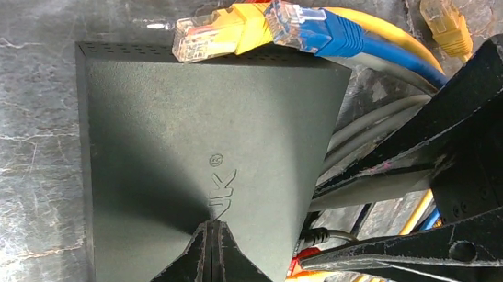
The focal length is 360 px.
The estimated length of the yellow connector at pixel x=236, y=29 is 3 centimetres.
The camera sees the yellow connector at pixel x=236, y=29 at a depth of 11 centimetres.
